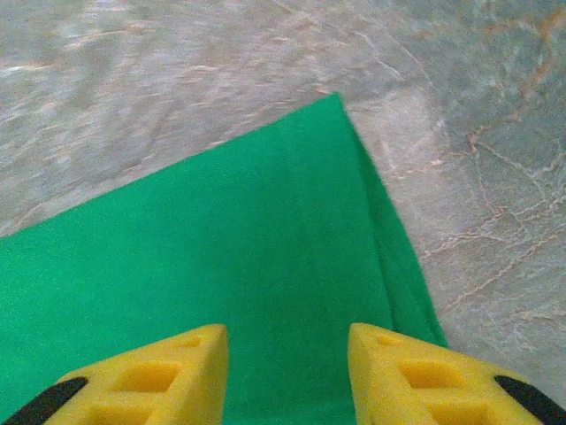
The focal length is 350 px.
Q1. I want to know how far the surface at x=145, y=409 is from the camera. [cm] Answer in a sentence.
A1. I'd estimate 6 centimeters.

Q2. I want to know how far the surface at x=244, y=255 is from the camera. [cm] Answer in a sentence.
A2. I'd estimate 11 centimeters.

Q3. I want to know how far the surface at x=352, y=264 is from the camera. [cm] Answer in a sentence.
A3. I'd estimate 11 centimeters.

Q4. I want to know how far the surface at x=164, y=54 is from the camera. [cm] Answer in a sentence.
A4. I'd estimate 11 centimeters.

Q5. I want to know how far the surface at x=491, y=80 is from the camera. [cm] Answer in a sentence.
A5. I'd estimate 10 centimeters.

